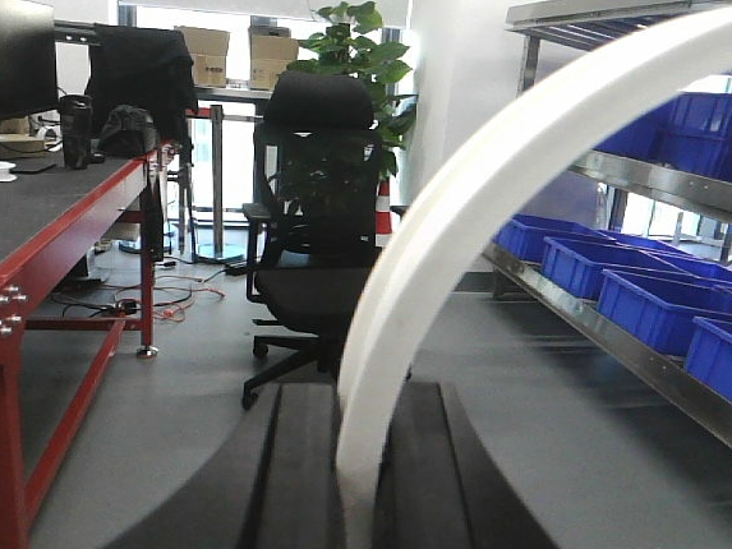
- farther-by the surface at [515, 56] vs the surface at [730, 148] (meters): 0.7
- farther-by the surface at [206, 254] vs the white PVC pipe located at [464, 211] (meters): 3.4
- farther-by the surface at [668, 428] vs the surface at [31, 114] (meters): 0.4
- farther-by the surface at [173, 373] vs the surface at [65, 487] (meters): 0.6
